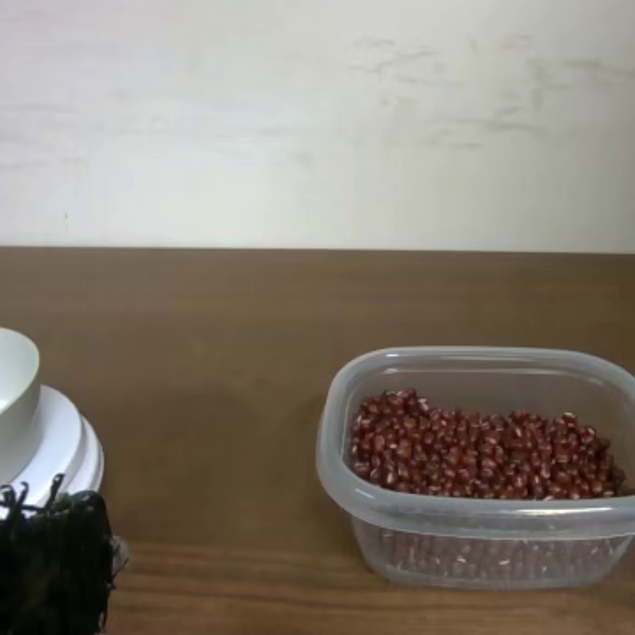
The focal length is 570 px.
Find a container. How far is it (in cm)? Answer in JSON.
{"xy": [463, 544], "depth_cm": 24.0}
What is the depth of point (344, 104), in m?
0.56
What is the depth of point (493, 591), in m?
0.27
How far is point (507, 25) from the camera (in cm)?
52.2
